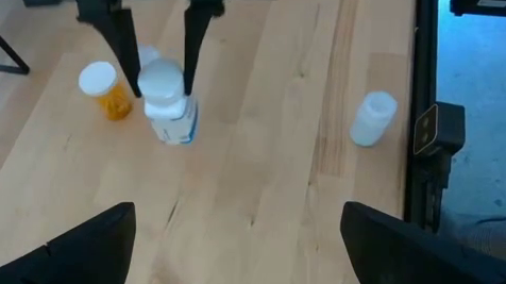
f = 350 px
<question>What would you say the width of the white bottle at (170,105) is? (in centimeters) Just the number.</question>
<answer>3.9</answer>
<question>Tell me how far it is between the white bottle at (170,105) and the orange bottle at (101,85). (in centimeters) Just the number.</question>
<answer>13.8</answer>
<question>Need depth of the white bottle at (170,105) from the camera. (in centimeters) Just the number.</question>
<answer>29.5</answer>
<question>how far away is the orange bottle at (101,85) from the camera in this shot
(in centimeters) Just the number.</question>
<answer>39.4</answer>
